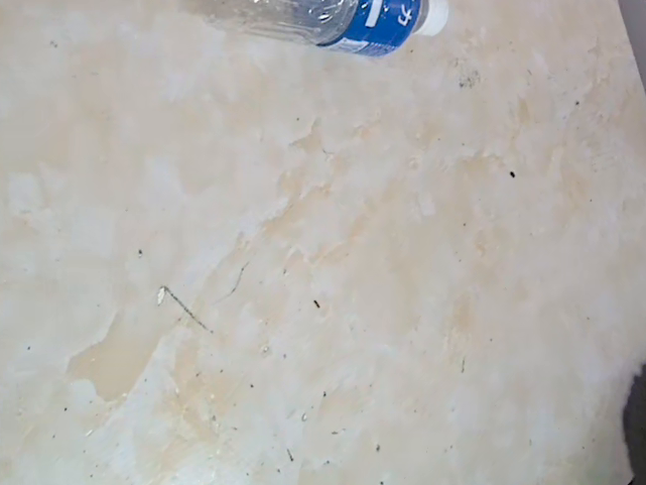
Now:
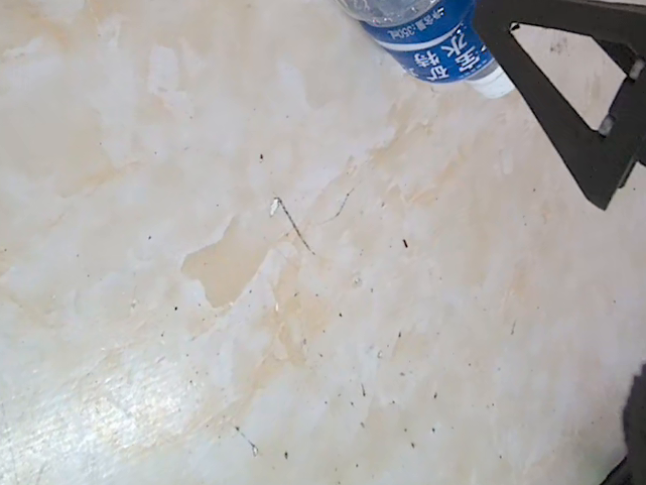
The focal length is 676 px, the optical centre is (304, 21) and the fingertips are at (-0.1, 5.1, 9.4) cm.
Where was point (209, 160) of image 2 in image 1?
[83, 265]
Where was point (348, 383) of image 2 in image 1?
[271, 451]
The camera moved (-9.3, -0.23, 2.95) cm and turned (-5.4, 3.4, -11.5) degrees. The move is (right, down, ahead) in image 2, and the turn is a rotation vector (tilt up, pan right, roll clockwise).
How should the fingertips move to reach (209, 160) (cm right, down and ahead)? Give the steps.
In image 1: (83, 265)
Lens distortion: small
With the camera's turn undone = (83, 265) rotated by (5.4, -3.4, 11.5) degrees = (6, 148)
Parallax in x = 6 − 209 = -203 px
Pixels from centre = 6 − 304 = -298 px
Depth = (focal length × move right − pixels from centre × move ahead) ÷ parallax = (676 × (-9.3) − (-298) × 2.95) ÷ (-203) = (-6286.8 − (-879.1)) ÷ (-203) = -5407.7 ÷ (-203) = 26.6 cm
Right of the camera ≈ -3.7 cm
Down from the camera ≈ 5.1 cm
Offset = (right, down, depth) − fingertips = (-3.7, 5.1, 26.6) − (-0.1, 5.1, 9.4) = (-3.6, 0.0, 17.2) cm
Would the fingertips close on that exact spot? no
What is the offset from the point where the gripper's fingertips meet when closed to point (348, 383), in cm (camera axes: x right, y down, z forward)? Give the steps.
In image 1: (271, 451)
Lens distortion: small
With the camera's turn undone = (271, 451) rotated by (5.4, -3.4, 11.5) degrees = (158, 352)
Parallax in x = 158 − 348 = -190 px
Pixels from centre = 158 − 304 = -146 px
Depth = (focal length × move right − pixels from centre × move ahead) ÷ parallax = (676 × (-9.3) − (-146) × 2.95) ÷ (-190) = (-6286.8 − (-430.7)) ÷ (-190) = -5856.1 ÷ (-190) = 30.8 cm
Right of the camera ≈ 2.0 cm
Down from the camera ≈ 15.5 cm
Offset = (right, down, depth) − fingertips = (2.0, 15.5, 30.8) − (-0.1, 5.1, 9.4) = (2.1, 10.4, 21.4) cm
Would the fingertips close on that exact spot? no
